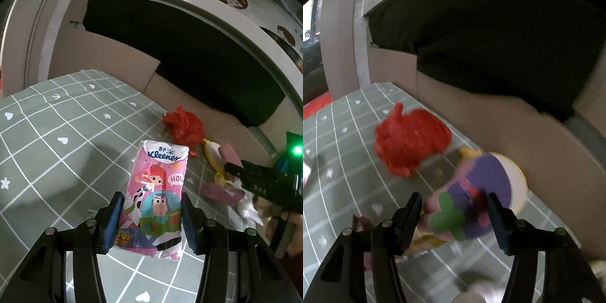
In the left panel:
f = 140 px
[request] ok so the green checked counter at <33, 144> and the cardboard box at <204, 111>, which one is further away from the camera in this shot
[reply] The cardboard box.
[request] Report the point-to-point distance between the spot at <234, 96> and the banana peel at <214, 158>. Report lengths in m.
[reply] 0.159 m.
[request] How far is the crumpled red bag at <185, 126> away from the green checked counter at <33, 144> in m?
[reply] 0.245 m.
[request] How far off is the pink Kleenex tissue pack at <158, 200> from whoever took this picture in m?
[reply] 0.104 m.
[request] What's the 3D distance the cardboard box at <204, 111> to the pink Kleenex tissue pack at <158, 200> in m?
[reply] 0.318 m.
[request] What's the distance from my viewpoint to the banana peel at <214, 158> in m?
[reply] 0.308 m.
